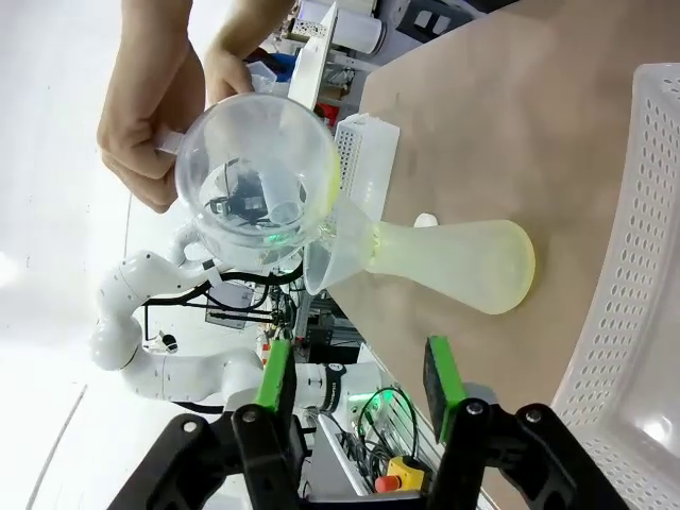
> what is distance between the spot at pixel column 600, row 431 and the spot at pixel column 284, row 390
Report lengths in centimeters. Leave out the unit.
28.3
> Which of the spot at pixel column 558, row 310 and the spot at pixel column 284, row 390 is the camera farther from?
spot at pixel column 558, row 310
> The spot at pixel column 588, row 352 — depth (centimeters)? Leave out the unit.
22.0
